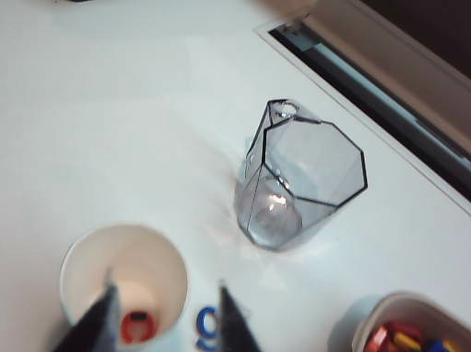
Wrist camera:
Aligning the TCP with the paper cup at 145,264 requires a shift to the left.
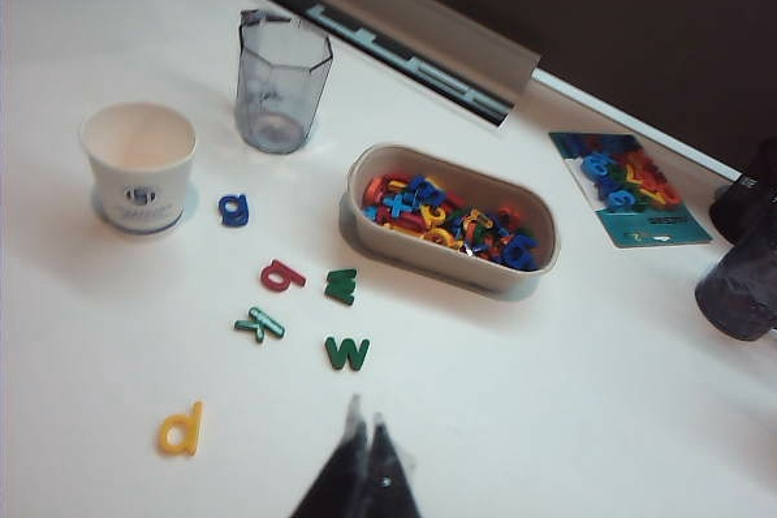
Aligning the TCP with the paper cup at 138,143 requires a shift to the left.
